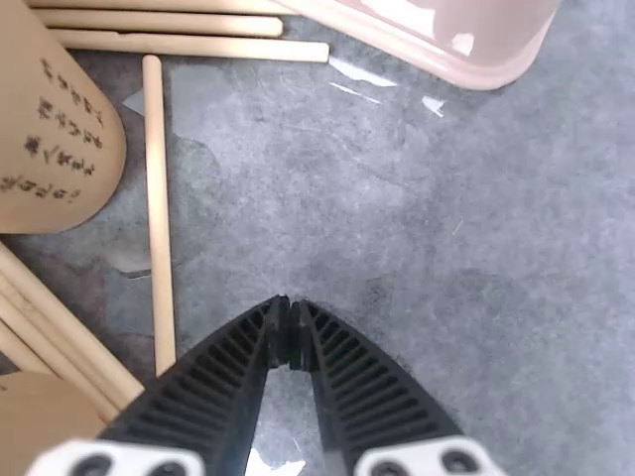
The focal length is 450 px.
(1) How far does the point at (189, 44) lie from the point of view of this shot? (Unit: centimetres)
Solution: 15.0 cm
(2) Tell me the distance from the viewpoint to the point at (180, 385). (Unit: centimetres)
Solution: 9.4 cm
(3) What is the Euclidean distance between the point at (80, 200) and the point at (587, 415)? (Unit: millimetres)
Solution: 163 mm
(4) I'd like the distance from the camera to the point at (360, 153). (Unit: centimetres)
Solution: 14.7 cm
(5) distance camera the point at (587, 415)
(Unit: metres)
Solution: 0.135 m
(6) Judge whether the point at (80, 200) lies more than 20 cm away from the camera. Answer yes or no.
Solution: no
